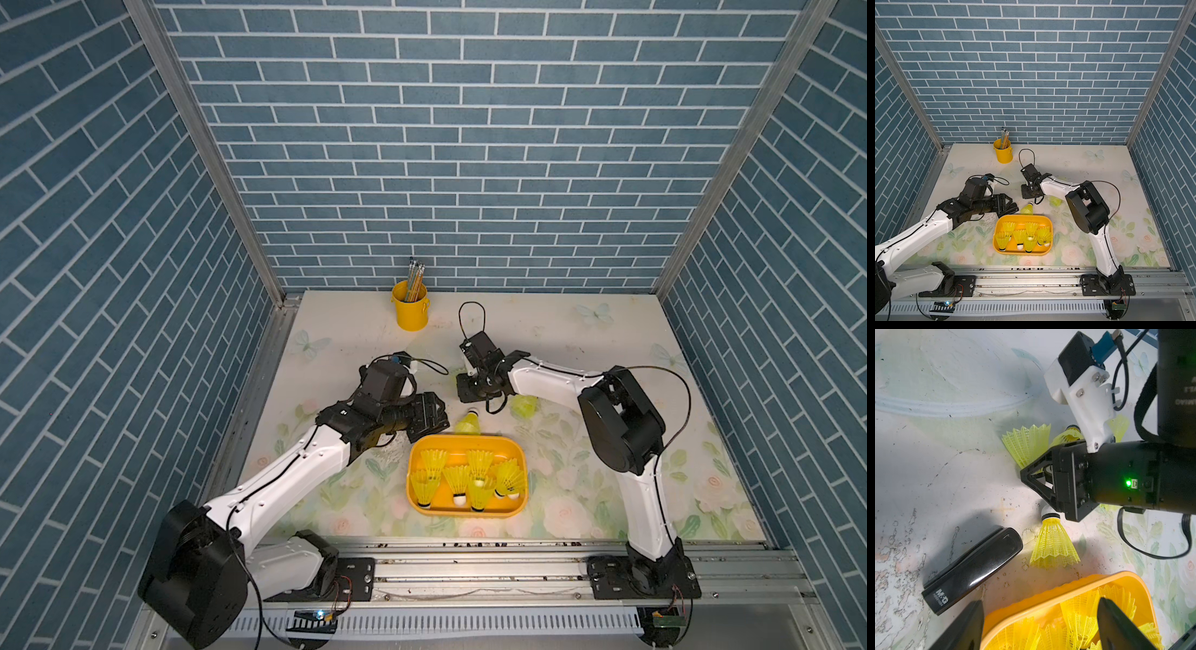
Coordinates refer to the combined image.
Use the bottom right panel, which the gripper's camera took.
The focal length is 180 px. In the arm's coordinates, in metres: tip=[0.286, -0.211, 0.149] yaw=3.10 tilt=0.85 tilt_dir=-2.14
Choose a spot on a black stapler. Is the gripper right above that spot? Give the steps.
Black stapler: pixel (973, 568)
Going straight down, the gripper lands at: (992, 576)
Offset right in the image ≈ -0.018 m
Offset up in the image ≈ 0.007 m
Image right, in the arm's axes = (cos(yaw), sin(yaw)) = (cos(3.10), sin(3.10)) = (-0.999, 0.042)
Image up, in the arm's axes = (-sin(yaw), cos(yaw)) = (-0.042, -0.999)
Move = offset right × image right + offset up × image up = -0.018 × (-0.999, 0.042) + 0.007 × (-0.042, -0.999) = (0.018, -0.008) m
Target = tip + move = (0.286, -0.211) + (0.018, -0.008) = (0.304, -0.219) m
Distance to move = √(0.018² + (-0.008)²) = 0.01970 m
Lined up (within 0.02 m)? 0.01970 < 0.02, so yes
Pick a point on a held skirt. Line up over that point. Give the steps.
Held skirt: pixel (1027, 446)
Going straight down, the gripper lands at: (992, 576)
Offset right in the image ≈ 0.042 m
Offset up in the image ≈ 0.149 m
Image right, in the arm's axes = (cos(yaw), sin(yaw)) = (cos(3.10), sin(3.10)) = (-0.999, 0.042)
Image up, in the arm's axes = (-sin(yaw), cos(yaw)) = (-0.042, -0.999)
Move = offset right × image right + offset up × image up = 0.042 × (-0.999, 0.042) + 0.149 × (-0.042, -0.999) = (-0.048, -0.147) m
Target = tip + move = (0.286, -0.211) + (-0.048, -0.147) = (0.238, -0.358) m
Distance to move = √((-0.048)² + (-0.147)²) = 0.155 m
Already lined up (within 0.02 m)? 0.155 ≥ 0.02, so no
